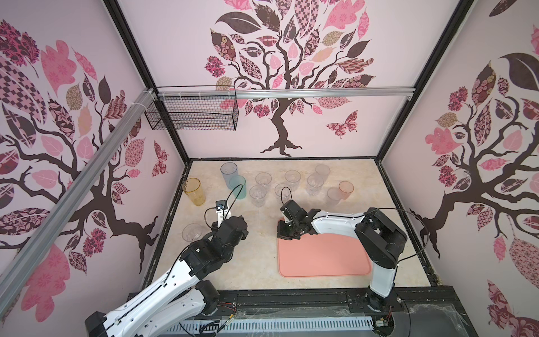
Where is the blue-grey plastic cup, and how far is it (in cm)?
(229, 170), 104.3 cm
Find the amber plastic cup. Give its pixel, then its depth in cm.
(194, 189), 92.1 cm
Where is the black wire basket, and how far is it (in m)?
(220, 113), 0.816 m
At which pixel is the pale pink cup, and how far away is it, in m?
(334, 194), 0.988 m
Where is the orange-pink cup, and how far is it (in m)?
(346, 188), 1.006 m
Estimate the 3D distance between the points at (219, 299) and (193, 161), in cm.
77.5
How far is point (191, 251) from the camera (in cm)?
50.6
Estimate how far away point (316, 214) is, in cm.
67.9
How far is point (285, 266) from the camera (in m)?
0.84
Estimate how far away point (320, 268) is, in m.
0.83
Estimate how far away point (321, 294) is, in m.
0.79
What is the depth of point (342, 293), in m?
0.79
